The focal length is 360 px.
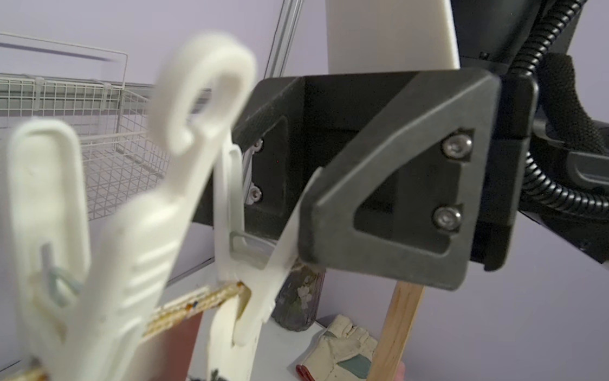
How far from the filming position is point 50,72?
36.4 centimetres

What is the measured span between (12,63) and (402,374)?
2.628ft

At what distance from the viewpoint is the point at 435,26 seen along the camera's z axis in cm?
13.9

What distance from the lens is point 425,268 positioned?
12.1cm

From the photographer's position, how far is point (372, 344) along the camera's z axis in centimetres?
83.5

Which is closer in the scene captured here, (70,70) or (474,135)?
(474,135)

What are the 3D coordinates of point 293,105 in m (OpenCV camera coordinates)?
(-0.006, -0.032, 0.152)

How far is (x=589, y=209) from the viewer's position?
21.5 centimetres

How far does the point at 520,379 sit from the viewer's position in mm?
766

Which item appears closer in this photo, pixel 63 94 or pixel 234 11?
pixel 63 94

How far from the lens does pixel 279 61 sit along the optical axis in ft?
2.637

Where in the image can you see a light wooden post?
(381, 368)

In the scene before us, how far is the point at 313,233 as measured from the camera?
8.4 cm

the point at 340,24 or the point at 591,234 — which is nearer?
the point at 340,24

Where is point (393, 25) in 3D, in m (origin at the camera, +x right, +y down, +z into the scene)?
(0.030, -0.056, 0.145)

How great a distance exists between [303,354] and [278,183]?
2.121 feet

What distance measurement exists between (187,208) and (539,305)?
2.615 ft
